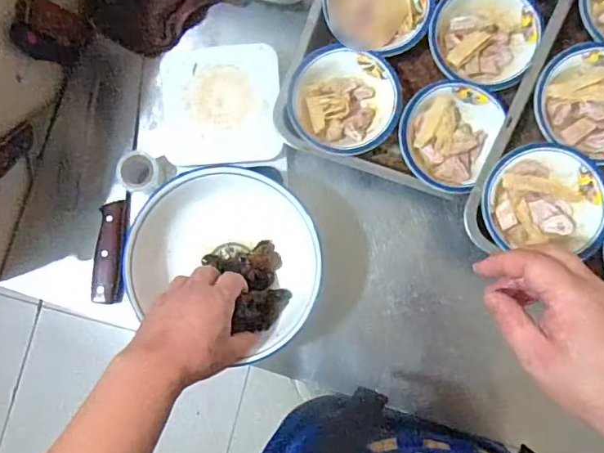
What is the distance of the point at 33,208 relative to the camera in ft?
1.994

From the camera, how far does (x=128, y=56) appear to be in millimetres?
612

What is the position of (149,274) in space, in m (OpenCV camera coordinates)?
(-0.169, 0.054, 0.544)

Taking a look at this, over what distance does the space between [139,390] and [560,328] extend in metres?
0.311

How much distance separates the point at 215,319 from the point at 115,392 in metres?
0.105

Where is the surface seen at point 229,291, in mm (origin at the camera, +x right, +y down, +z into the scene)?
(-72, 64, 484)

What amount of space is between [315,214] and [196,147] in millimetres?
163

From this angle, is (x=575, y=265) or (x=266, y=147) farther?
(x=266, y=147)

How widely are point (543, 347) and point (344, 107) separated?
0.342 metres

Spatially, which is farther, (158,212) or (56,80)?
(56,80)

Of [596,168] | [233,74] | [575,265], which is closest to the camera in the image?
[575,265]

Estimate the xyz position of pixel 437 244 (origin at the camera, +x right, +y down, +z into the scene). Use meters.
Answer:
(0.162, 0.022, 0.612)

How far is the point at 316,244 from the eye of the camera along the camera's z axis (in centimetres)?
51.0

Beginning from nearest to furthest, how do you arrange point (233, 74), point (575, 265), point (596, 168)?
point (575, 265)
point (596, 168)
point (233, 74)

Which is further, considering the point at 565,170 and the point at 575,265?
the point at 565,170

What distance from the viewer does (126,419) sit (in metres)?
0.369

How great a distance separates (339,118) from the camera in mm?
586

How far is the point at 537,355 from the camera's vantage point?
13.81 inches

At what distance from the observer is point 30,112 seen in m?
0.571

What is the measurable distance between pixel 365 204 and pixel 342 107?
11.7 centimetres

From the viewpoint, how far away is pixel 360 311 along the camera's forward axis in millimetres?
600

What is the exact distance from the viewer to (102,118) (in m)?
0.628

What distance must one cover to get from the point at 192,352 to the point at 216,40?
15.27 inches
